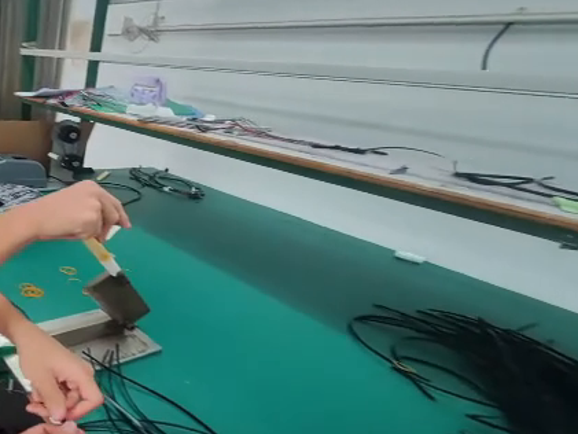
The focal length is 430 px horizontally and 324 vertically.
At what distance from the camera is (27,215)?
1.296ft

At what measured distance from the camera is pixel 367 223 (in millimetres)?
1889

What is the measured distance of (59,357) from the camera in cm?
40.9

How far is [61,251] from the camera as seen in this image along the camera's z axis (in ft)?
2.72

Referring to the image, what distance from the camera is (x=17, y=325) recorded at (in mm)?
444

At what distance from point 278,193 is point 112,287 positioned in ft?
4.71

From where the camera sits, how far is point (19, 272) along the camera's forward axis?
75.7 cm

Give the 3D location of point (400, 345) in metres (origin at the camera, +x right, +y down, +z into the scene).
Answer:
(0.196, 0.331, 0.991)

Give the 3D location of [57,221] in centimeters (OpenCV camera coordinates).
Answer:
(-21.8, 0.1, 39.6)

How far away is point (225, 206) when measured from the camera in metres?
1.70

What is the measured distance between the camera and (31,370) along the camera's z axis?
1.275ft

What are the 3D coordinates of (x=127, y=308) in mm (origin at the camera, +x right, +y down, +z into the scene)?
(-228, 189, 636)

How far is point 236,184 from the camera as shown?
6.549 feet
